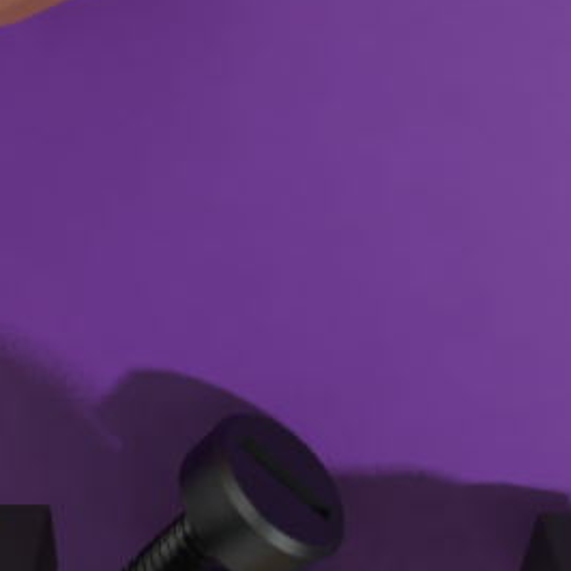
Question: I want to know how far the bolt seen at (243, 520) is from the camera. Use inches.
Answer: 4.3 in.

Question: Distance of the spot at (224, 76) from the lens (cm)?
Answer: 11.4 cm.

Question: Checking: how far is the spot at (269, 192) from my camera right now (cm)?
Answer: 11.8 cm.

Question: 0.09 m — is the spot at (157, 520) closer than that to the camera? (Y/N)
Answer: N.

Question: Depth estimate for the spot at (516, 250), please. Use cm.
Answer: 11.4 cm.

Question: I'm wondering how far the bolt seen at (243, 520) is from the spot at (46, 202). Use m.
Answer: 0.051 m.

